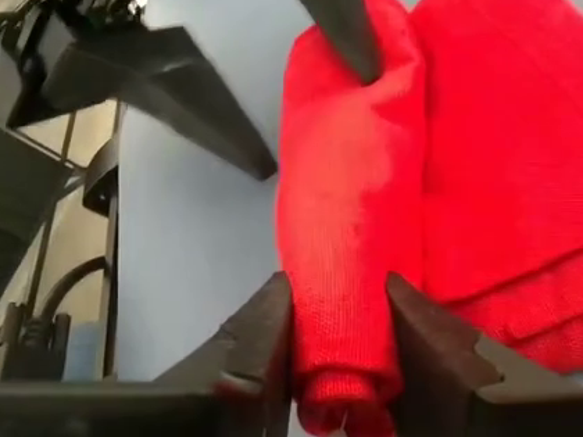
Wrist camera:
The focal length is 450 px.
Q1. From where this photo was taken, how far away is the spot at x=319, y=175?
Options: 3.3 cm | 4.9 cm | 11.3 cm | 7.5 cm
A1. 11.3 cm

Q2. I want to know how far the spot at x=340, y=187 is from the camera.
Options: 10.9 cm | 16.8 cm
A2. 10.9 cm

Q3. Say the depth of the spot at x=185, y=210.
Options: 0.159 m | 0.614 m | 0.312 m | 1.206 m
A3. 0.159 m

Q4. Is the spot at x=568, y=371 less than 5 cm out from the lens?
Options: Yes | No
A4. No

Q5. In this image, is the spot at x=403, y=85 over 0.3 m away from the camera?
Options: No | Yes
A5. No

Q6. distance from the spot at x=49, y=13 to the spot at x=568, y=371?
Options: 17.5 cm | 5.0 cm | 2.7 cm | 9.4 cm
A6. 17.5 cm

